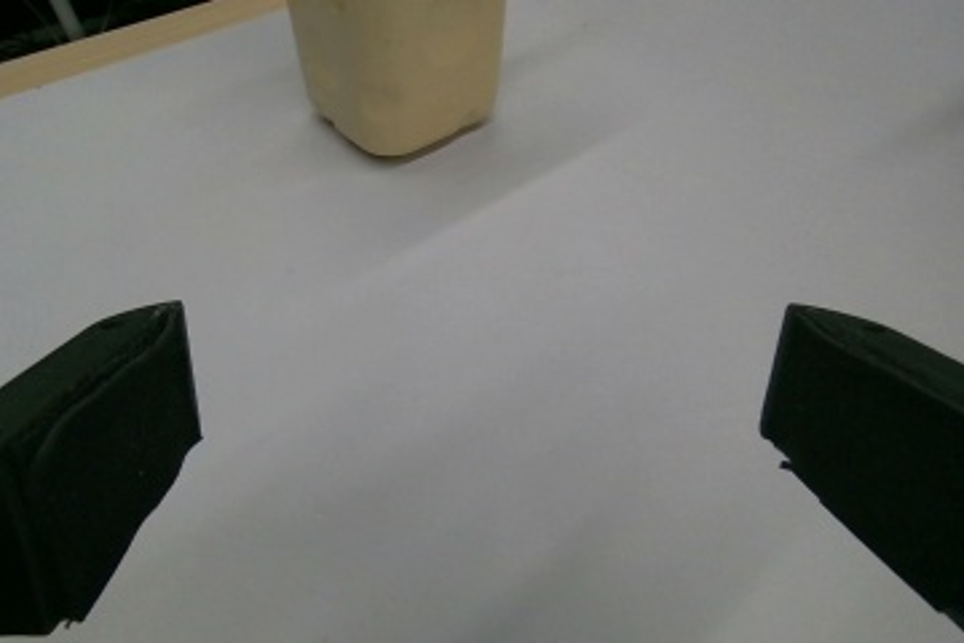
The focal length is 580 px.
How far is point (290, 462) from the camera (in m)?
0.187
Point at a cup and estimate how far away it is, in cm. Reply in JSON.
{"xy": [400, 70], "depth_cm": 24.7}
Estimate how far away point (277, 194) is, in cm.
27.2
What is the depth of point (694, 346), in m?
0.214
